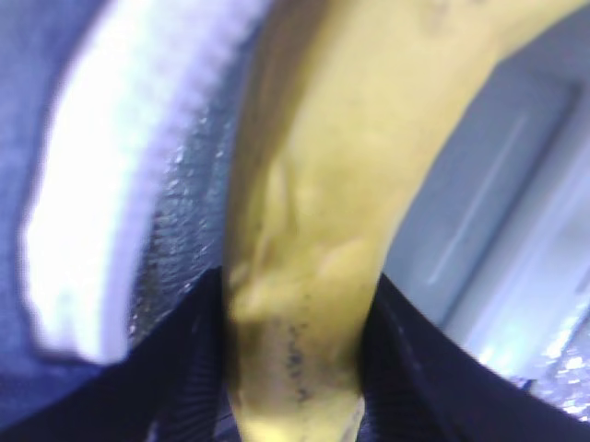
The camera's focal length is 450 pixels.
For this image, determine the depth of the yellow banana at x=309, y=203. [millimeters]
approx. 74 mm
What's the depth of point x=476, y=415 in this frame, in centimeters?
approx. 6.1 cm
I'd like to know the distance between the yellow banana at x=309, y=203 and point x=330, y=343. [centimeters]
approx. 3.4 cm
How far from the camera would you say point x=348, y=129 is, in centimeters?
approx. 6.9 cm
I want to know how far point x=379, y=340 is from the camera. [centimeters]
approx. 9.3 cm
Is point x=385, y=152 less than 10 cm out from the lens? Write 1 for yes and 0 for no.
1
